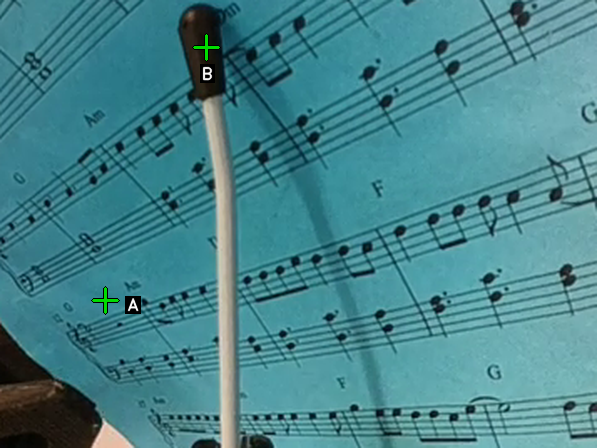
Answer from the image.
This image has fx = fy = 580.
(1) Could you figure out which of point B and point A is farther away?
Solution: point A
